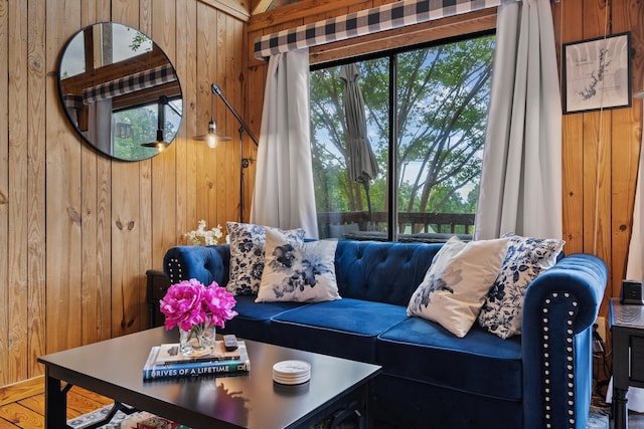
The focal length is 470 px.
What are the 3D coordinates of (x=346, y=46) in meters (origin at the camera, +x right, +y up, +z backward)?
(0.18, 1.20, -3.33)

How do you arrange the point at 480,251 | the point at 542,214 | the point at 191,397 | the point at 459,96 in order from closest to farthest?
the point at 191,397, the point at 480,251, the point at 542,214, the point at 459,96

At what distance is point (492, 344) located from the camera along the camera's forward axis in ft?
6.00

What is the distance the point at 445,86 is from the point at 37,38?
2.45 meters

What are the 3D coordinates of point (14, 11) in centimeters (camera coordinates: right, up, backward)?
(-162, 107, -246)

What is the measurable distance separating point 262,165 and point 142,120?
3.01ft

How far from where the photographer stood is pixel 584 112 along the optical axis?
2.50 m

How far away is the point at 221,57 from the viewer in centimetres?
366

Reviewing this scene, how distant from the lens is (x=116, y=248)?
2963mm

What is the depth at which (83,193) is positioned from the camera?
9.10ft

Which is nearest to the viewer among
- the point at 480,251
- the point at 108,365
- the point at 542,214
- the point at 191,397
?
the point at 191,397

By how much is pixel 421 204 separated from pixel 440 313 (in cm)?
127

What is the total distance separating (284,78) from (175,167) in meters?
1.04

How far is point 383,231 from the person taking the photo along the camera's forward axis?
133 inches

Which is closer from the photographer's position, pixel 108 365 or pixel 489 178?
pixel 108 365

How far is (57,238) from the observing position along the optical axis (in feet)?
8.71

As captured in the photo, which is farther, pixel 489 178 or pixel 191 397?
pixel 489 178

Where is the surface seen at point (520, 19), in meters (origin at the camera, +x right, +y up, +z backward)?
(1.11, 1.09, -2.59)

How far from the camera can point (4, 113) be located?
2.42 meters

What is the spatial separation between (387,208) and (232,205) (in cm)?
127

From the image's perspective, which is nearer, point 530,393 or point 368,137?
point 530,393

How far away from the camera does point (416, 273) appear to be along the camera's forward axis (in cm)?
259

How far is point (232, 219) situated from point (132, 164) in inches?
37.9
